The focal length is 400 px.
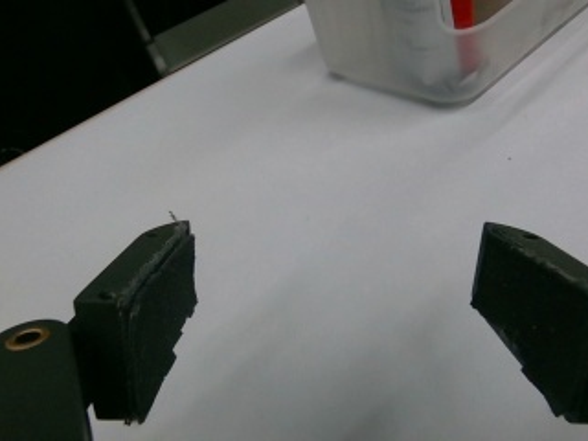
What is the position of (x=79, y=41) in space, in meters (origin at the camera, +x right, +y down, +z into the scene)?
(-0.653, -0.547, 1.219)

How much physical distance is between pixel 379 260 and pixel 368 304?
0.95 inches

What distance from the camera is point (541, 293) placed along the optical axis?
0.252 feet

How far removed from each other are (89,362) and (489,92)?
0.268m

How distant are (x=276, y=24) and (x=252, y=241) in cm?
30.8

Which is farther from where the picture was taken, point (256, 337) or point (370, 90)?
point (370, 90)

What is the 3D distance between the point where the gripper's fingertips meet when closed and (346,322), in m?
0.066

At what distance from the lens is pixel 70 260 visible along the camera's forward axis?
0.243 metres

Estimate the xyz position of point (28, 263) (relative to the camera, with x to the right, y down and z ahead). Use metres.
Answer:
(-0.167, 0.027, 0.252)

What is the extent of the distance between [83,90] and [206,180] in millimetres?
1330

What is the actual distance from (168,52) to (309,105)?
59.42 inches

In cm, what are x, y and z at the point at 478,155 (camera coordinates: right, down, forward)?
(10.2, -3.6, 21.8)

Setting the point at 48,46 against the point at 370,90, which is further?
the point at 48,46

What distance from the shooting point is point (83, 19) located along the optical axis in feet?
3.832

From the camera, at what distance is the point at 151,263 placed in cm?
7.9

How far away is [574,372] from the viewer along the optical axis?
69 millimetres

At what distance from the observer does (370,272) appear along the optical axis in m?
0.182

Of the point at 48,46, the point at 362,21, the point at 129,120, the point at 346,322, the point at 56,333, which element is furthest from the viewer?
the point at 48,46

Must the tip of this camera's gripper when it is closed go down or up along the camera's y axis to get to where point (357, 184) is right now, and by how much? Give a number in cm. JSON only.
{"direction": "up", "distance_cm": 2.8}

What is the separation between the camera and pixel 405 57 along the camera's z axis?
24.1 centimetres

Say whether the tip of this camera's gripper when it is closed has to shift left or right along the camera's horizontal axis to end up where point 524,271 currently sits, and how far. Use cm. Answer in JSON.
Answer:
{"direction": "right", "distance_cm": 3.6}

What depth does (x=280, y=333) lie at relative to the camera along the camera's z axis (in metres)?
0.173

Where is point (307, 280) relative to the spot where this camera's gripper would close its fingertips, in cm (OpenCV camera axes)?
(-0.5, 2.1, 7.5)

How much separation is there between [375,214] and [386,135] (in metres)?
0.068

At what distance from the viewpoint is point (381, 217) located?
20.4 centimetres

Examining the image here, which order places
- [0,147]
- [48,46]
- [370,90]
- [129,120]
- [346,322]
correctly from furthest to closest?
[0,147] → [48,46] → [129,120] → [370,90] → [346,322]

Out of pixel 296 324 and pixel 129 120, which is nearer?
pixel 296 324
